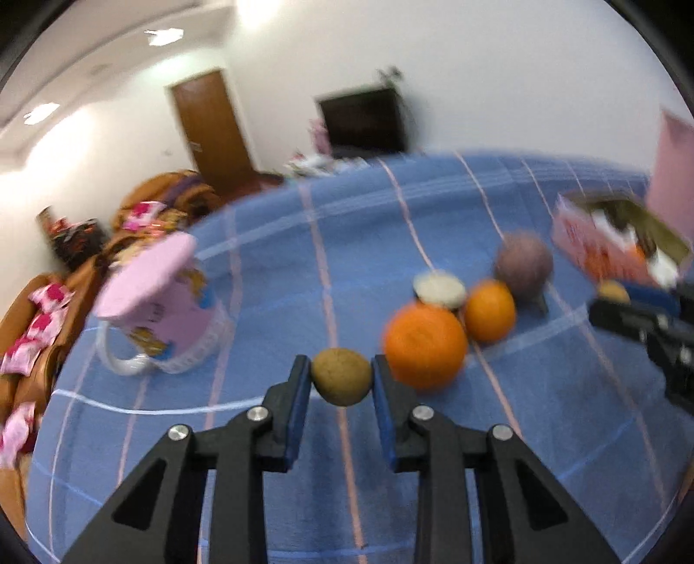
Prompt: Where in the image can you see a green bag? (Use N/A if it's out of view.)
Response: N/A

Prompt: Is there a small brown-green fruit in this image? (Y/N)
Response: Y

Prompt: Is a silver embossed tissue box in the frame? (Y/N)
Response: N

